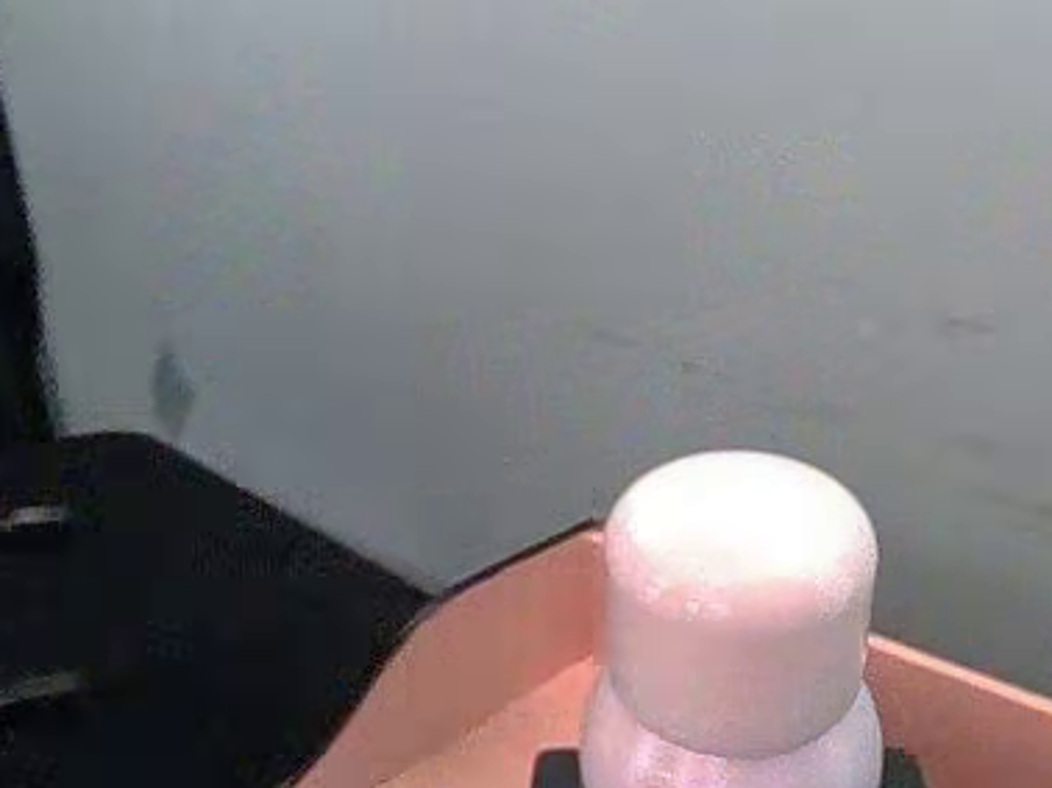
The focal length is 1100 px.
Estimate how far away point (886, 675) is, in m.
0.343
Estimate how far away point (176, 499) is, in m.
0.744
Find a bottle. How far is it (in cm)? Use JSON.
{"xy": [733, 722], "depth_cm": 12.4}
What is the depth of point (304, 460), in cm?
70.8
